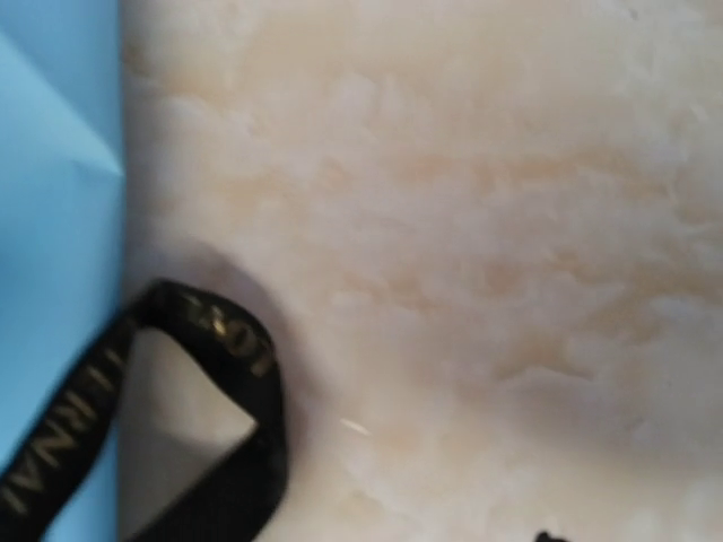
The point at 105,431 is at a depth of 15.0 cm.
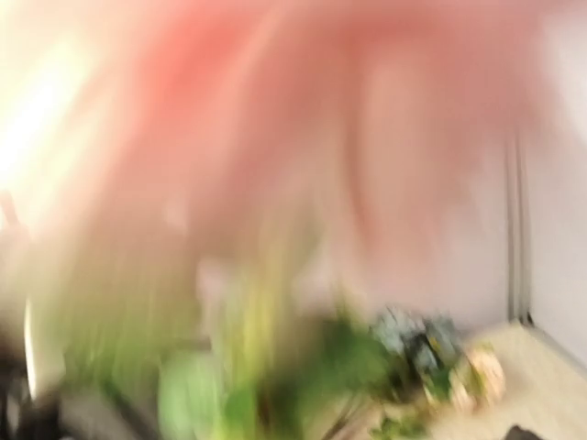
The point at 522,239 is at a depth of 81.9 cm.
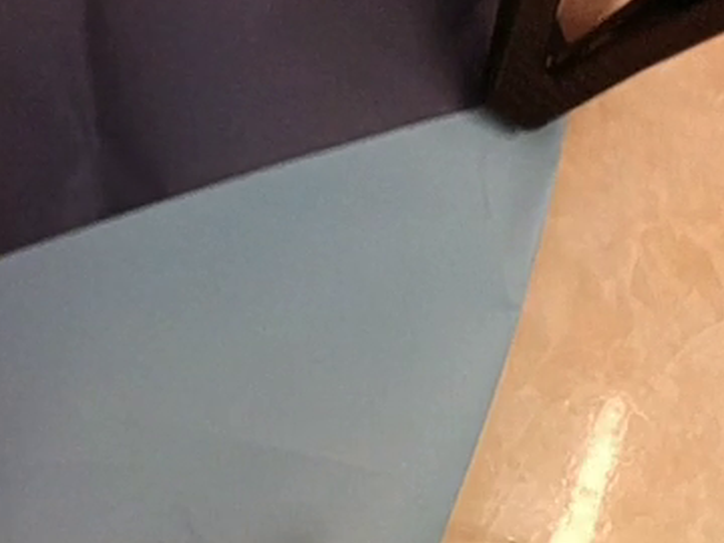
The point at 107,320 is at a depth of 13.5 cm.
